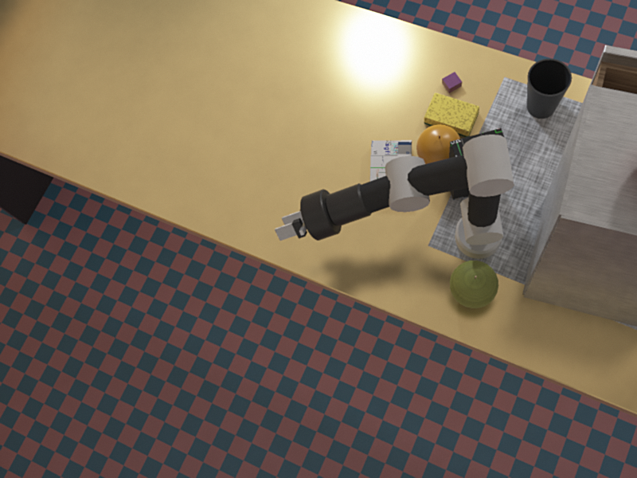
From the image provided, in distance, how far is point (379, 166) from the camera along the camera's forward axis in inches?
56.27

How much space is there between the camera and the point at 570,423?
2.10 metres

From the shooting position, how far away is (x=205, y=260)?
2.39 metres

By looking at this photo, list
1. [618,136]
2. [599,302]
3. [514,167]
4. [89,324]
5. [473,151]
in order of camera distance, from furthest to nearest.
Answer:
[89,324]
[514,167]
[599,302]
[473,151]
[618,136]

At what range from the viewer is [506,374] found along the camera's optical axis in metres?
2.16

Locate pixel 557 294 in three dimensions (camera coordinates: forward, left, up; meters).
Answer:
(1.269, -0.395, -0.091)

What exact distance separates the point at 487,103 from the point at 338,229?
44.5 cm

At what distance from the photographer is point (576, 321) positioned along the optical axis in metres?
1.32

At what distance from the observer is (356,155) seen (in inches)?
58.00

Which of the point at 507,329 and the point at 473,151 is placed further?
the point at 507,329

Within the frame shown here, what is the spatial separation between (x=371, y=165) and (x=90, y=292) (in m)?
1.31

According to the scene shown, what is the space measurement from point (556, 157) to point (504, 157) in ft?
1.29

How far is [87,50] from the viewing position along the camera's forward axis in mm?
1636

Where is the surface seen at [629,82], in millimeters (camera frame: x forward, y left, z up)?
(1082, -438, 220)

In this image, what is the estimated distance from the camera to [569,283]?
1198 millimetres

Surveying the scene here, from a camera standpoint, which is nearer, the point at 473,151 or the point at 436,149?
the point at 473,151

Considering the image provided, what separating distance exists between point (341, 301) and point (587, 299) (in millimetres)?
1112
